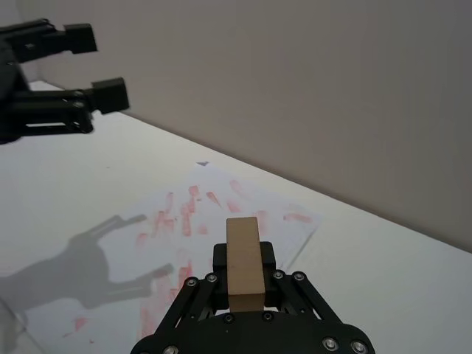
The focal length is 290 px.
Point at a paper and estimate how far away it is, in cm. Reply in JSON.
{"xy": [159, 243], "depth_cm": 32.5}
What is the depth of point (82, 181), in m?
0.398
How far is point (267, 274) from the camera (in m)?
0.146
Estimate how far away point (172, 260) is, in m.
0.309
